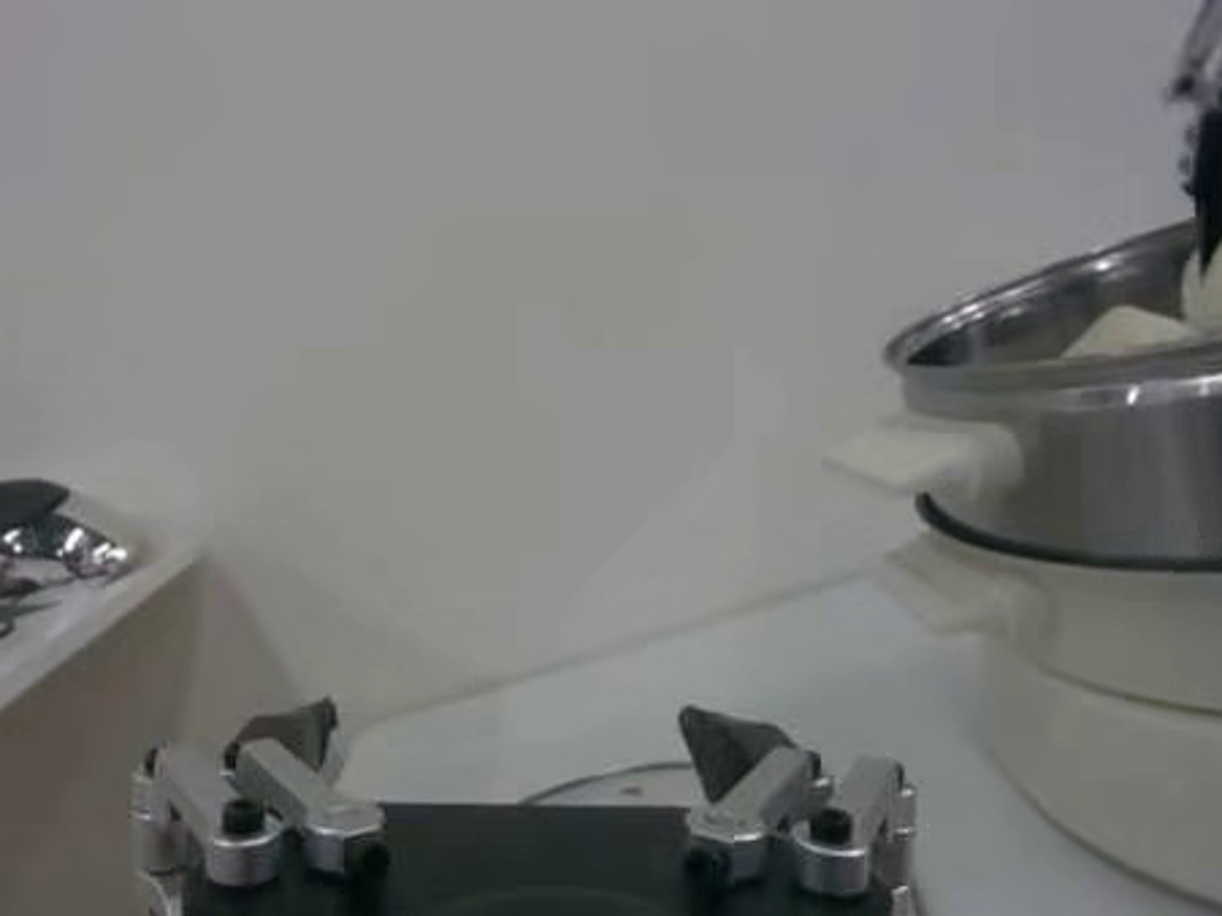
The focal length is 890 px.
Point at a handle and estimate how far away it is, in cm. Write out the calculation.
Location: (917, 456)
Endpoints: (833, 451), (1020, 458)
Span in pixels = √((1020 - 833)² + (458 - 451)²) = 187 px
Physical span ≈ 7.3 cm
Distance = focal length × physical span / span in pixels = 890 × 7.3 / 187 = 34.7 cm
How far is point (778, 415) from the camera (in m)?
0.699
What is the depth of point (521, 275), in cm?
68.9
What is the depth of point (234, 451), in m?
0.742
